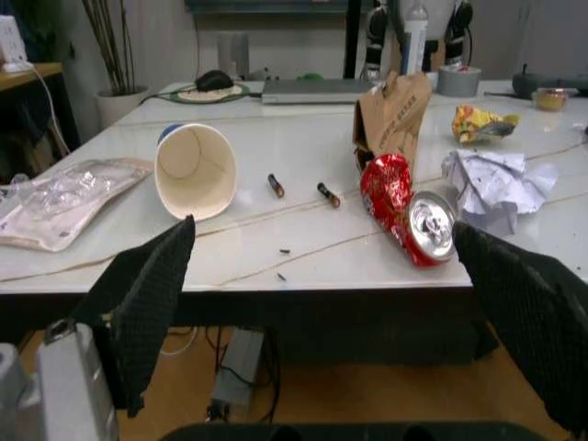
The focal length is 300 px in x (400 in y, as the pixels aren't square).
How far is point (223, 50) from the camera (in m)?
1.89
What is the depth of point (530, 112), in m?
0.68
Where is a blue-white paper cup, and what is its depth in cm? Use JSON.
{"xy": [195, 170], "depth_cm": 35.8}
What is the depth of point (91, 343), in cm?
6.3
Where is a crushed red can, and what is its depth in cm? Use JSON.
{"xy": [409, 208], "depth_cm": 28.0}
